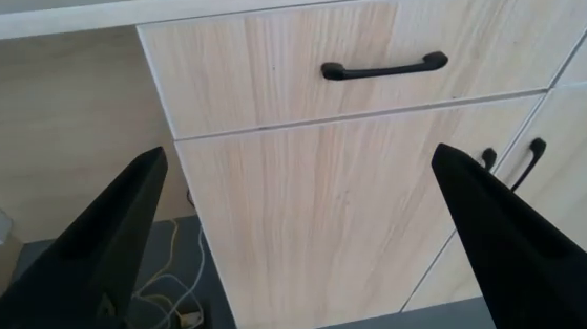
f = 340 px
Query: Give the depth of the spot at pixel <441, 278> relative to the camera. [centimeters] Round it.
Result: 87 centimeters
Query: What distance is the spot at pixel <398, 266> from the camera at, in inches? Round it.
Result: 31 inches
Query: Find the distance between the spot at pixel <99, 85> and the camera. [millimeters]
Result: 770 millimeters
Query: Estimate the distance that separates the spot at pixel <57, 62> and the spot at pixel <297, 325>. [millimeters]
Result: 876 millimeters
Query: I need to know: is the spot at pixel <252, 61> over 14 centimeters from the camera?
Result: yes
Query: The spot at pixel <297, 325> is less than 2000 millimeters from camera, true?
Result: yes
